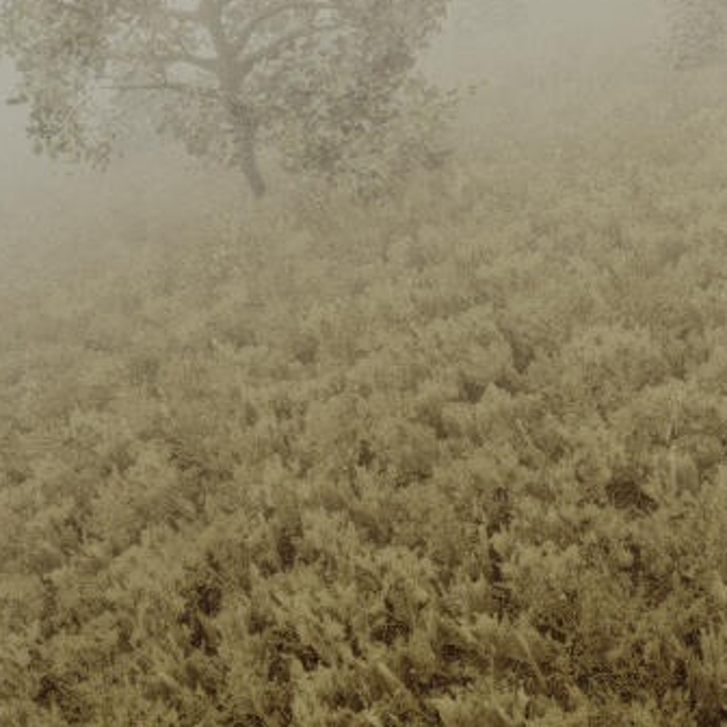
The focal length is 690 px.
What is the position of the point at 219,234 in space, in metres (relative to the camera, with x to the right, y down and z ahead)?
(-2.52, -2.25, 11.60)

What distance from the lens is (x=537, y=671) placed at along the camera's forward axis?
4140mm

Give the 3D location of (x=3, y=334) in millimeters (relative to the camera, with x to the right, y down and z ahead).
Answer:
(-5755, -472, 10467)

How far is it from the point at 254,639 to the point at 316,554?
32.4 inches

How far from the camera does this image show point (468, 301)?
7.80m

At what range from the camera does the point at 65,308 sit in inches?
399

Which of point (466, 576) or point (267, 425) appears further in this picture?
point (267, 425)

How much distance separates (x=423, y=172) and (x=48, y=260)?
7.83m

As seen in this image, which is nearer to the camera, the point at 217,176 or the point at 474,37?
the point at 217,176

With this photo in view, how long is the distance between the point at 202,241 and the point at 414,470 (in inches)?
319

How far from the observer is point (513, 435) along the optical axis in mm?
5839

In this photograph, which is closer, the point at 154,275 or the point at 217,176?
the point at 154,275

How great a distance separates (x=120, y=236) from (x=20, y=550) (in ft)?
33.6

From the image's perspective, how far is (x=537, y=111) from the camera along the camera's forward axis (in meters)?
13.1

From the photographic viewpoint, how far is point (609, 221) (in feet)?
27.5

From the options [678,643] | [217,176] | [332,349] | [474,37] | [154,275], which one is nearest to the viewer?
[678,643]

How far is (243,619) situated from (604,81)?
11906 millimetres

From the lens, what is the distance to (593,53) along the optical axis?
1616 centimetres

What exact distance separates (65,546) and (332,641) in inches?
119

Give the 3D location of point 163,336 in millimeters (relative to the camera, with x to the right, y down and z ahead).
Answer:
(-2527, -358, 8450)

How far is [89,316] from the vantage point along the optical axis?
10.4 meters

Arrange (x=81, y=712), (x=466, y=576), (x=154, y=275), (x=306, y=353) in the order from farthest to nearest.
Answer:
(x=154, y=275) > (x=306, y=353) > (x=81, y=712) > (x=466, y=576)

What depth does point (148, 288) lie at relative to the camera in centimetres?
1066
